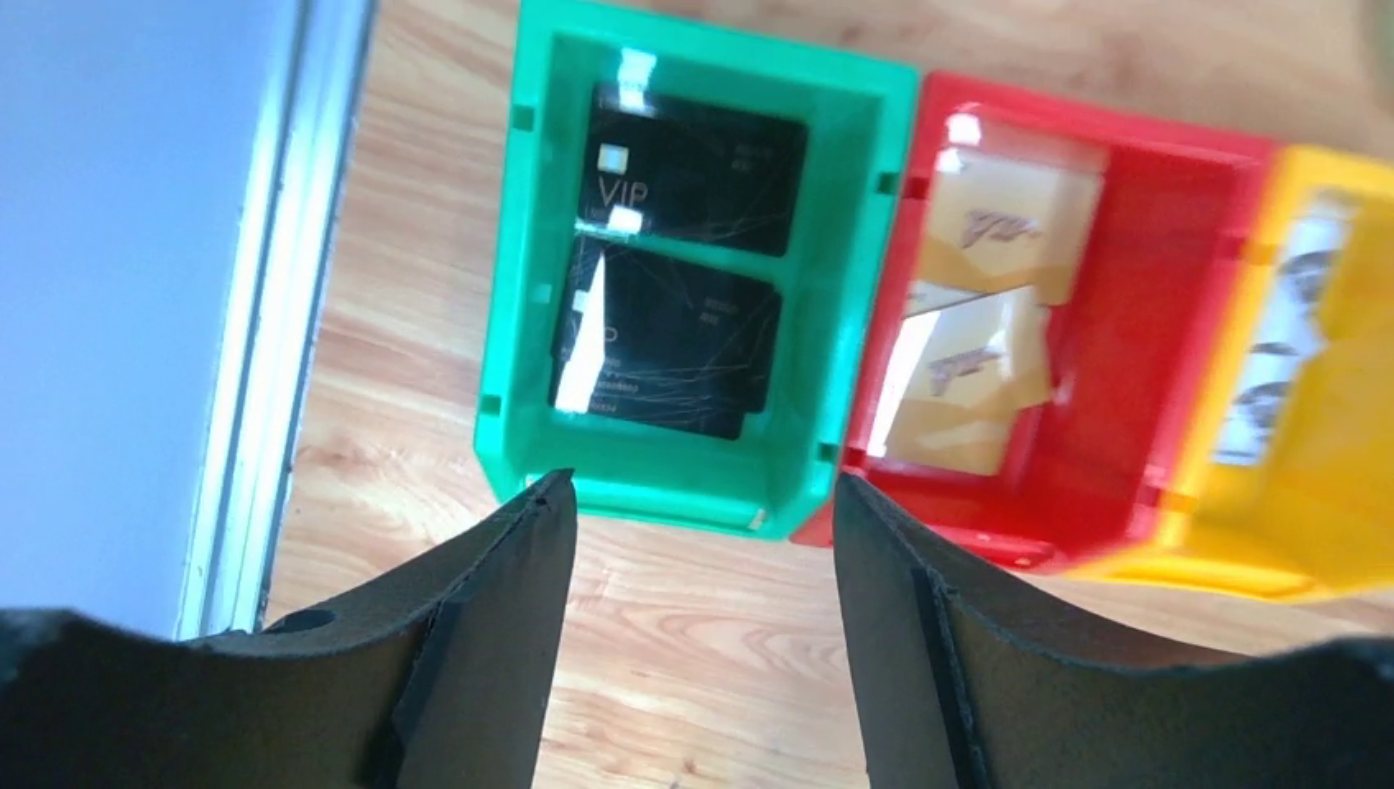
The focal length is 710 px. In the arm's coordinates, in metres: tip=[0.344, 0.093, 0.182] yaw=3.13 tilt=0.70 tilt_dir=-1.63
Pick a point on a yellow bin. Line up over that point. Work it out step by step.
Yellow bin: pixel (1274, 525)
Going straight down, the gripper lands at: (686, 372)
Gap right in the image ≈ 0.275 m
Gap up in the image ≈ -0.069 m
Image right, in the arm's axes = (cos(yaw), sin(yaw)) = (cos(3.13), sin(3.13)) = (-1.000, 0.012)
Image up, in the arm's axes = (-sin(yaw), cos(yaw)) = (-0.012, -1.000)
Move = gap right · image right + gap up · image up = 0.275 · (-1.000, 0.012) + (-0.069) · (-0.012, -1.000) = (-0.274, 0.072) m
New position = tip + move = (0.344, 0.093) + (-0.274, 0.072) = (0.070, 0.165) m
Length of the move = √((-0.274)² + 0.072²) = 0.283 m
Lined up before the move (within 0.02 m)? 0.283 ≥ 0.02, so no
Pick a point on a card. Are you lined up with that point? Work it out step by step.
Card: pixel (694, 165)
Going straight down, the gripper lands at: (686, 372)
Gap right in the image ≈ 0.002 m
Gap up in the image ≈ 0.084 m
Image right, in the arm's axes = (cos(yaw), sin(yaw)) = (cos(3.13), sin(3.13)) = (-1.000, 0.012)
Image up, in the arm's axes = (-sin(yaw), cos(yaw)) = (-0.012, -1.000)
Move = gap right · image right + gap up · image up = 0.002 · (-1.000, 0.012) + 0.084 · (-0.012, -1.000) = (-0.003, -0.084) m
New position = tip + move = (0.344, 0.093) + (-0.003, -0.084) = (0.341, 0.009) m
Length of the move = √((-0.003)² + (-0.084)²) = 0.084 m
Lined up (within 0.02 m)? 0.084 ≥ 0.02, so no
